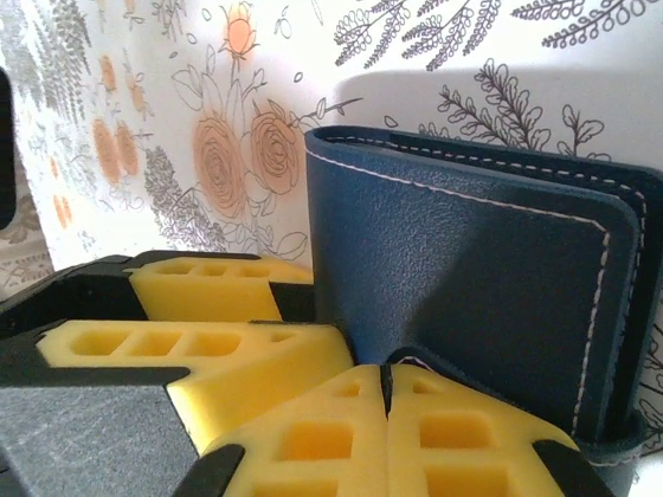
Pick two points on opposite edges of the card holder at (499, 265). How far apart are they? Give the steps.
Physical size ~ 7.1 cm
Opposite edges: (314, 260), (653, 310)
Size in pixels = sqrt((653 - 314)**2 + (310 - 260)**2) = 343 px
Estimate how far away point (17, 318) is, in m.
0.114
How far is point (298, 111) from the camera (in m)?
0.131
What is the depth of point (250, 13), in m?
0.136
